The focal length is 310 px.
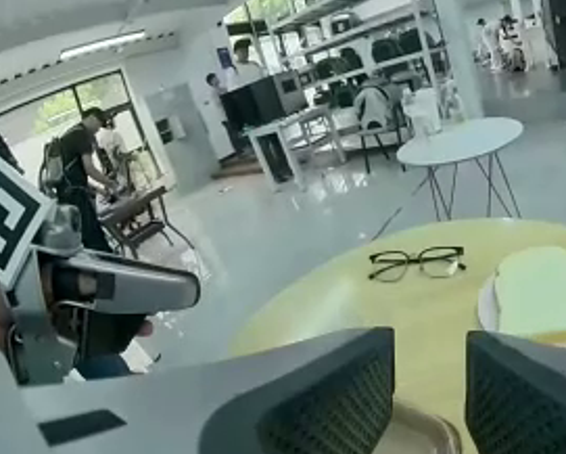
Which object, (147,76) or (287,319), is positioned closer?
(287,319)

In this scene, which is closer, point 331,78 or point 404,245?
point 404,245

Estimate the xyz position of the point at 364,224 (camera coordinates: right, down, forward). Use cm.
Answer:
(55.7, -0.8, 220.9)

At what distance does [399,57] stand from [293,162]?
5.228 feet

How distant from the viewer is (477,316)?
0.30 meters

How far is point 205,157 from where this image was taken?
21.278 ft

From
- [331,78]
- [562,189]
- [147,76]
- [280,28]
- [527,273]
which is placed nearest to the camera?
[527,273]

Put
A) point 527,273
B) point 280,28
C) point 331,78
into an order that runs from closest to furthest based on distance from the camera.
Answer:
point 527,273 → point 331,78 → point 280,28

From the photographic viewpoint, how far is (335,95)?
3525 mm

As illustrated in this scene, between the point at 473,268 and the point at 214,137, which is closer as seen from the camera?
the point at 473,268

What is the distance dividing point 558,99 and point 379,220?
2.19 m

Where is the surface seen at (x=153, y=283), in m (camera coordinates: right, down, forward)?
(-0.105, 0.045, 0.276)

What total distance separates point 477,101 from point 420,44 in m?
0.89

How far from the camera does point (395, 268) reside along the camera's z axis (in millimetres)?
456

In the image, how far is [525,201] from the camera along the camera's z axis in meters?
1.48

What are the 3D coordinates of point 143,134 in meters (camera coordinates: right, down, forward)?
(-2.739, -1.632, 6.271)

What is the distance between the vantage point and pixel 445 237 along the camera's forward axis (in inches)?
18.00

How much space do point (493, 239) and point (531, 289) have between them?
0.15 meters

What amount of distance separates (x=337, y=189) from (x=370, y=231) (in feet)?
3.45

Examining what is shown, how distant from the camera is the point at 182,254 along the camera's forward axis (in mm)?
3486

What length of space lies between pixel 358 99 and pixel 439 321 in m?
2.83

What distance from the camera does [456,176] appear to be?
215.3cm

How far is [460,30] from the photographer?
94.39 inches
